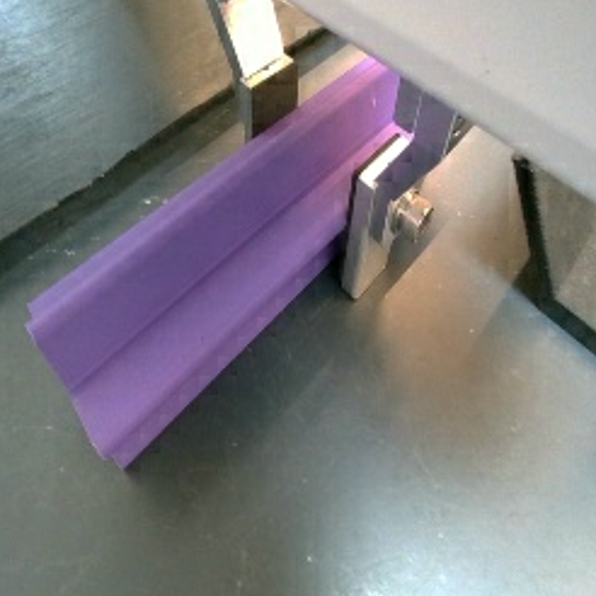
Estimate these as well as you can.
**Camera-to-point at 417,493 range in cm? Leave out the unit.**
10.8

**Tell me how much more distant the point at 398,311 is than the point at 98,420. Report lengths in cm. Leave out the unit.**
4.0

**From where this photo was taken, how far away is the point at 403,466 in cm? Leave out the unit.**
11.2

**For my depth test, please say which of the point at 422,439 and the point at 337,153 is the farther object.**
point at 337,153

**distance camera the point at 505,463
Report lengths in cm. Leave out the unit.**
11.3

